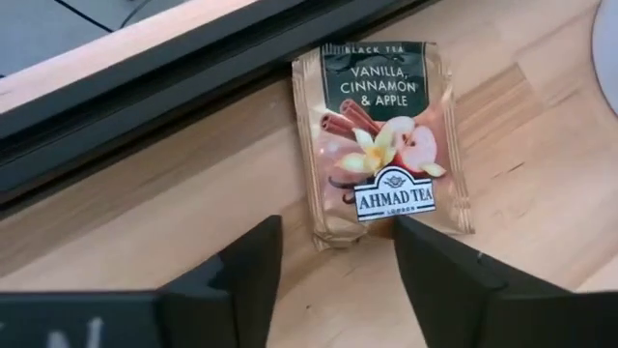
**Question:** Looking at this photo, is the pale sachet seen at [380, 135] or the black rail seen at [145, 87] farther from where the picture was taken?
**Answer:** pale sachet

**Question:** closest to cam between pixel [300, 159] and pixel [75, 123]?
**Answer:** pixel [75, 123]

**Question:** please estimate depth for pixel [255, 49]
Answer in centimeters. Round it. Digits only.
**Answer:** 10

